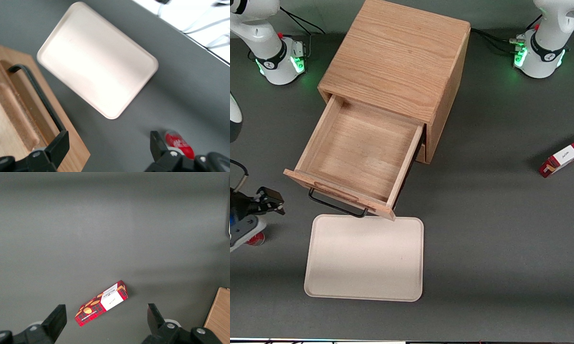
Input: Say how far the point at 79,67 is from the handle at 42,95. (Unit: inches)
Output: ~11.2 in.
Input: How long would a straight line from the point at 161,97 to the point at 78,65 be, in inches?
Output: ~12.8 in.
Input: The point at 152,132 closer than the handle at 42,95?
Output: Yep.
Input: Camera distance of the point at 163,43, in inches?
Output: ~19.4 in.
Input: In three-dimensional space, how far apart are the point at 163,43 and the point at 152,132, in inches?
Output: ~16.9 in.
